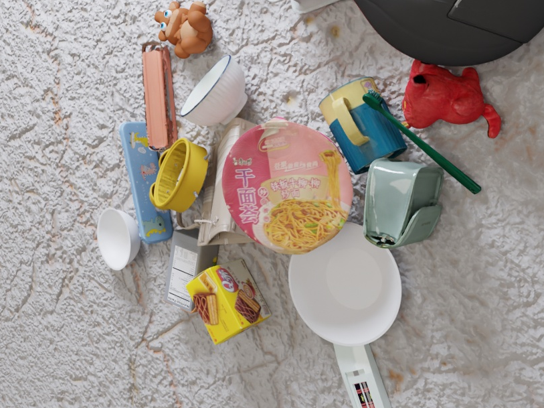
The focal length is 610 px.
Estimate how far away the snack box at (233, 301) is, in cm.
94.8
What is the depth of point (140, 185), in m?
1.011
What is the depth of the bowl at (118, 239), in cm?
108.8
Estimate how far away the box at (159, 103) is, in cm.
103.7
